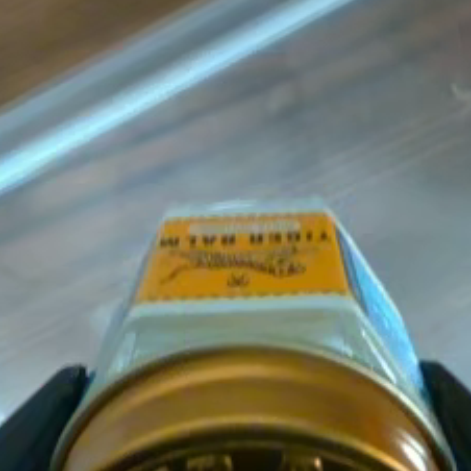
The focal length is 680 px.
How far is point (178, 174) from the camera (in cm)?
17.6
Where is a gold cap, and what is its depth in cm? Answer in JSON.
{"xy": [244, 438], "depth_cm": 5.7}
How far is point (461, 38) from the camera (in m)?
0.174
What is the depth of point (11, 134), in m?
0.173
